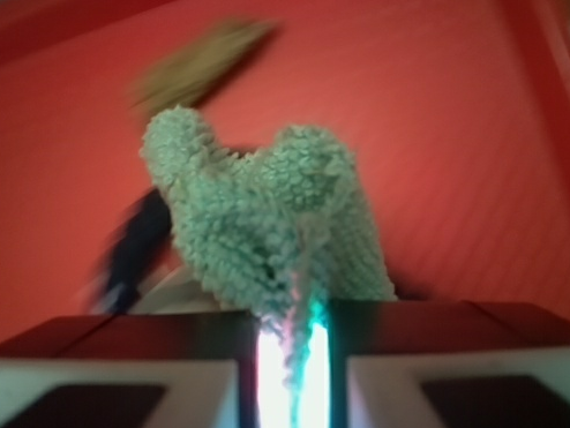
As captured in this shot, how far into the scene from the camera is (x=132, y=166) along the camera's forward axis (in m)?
0.16

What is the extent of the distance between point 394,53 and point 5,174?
174 millimetres

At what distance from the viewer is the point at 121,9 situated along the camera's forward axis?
152mm

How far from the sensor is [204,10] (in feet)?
0.51

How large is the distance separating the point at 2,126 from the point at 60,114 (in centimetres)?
2.8

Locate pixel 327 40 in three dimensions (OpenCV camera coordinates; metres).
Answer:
(0.018, -0.072, 0.155)

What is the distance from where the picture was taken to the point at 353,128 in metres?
0.15

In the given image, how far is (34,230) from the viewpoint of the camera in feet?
0.51

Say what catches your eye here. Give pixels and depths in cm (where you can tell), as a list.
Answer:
- brown scrap (204, 61): 15.1 cm
- dark rope (134, 250)
- blue cloth (268, 223)
- red tray (481, 68): 15.5 cm

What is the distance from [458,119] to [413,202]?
1.56 inches

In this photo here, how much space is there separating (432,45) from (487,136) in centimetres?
4.5

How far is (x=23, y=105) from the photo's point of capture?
0.15m

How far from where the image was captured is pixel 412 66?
6.10 inches

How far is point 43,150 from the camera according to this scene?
0.16 m

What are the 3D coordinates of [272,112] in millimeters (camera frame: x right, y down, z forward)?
(-5, -42, 155)
